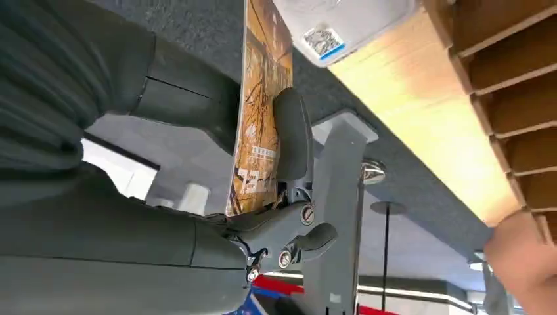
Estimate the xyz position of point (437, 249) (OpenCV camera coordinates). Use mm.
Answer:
(1805, 1029, 3211)

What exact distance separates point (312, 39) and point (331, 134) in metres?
1.317

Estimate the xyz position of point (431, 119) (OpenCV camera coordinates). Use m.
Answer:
(0.159, -0.041, 0.294)

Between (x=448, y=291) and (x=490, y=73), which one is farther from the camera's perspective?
(x=448, y=291)

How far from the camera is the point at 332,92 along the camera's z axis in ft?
4.391

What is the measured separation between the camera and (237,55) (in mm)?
1223

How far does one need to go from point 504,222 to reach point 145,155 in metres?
2.543

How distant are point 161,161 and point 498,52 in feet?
8.718

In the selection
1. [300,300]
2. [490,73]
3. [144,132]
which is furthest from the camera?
[144,132]

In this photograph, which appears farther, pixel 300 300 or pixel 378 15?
pixel 300 300

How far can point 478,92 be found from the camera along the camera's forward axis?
0.135 metres

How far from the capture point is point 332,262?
1.188m

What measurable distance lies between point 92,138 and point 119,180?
40.8 centimetres

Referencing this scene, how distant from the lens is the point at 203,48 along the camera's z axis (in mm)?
1225

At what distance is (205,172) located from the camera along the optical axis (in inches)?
101.03

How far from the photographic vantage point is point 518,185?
0.517 feet

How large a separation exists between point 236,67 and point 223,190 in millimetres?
1807

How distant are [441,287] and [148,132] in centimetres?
493.8

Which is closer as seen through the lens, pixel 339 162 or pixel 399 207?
pixel 339 162

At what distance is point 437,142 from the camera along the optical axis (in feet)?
1.064

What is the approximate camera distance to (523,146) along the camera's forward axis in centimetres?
15.6

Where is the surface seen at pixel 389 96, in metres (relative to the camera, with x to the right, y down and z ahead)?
(0.108, -0.062, 0.278)

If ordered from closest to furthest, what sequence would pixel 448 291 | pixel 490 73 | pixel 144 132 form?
pixel 490 73 < pixel 144 132 < pixel 448 291
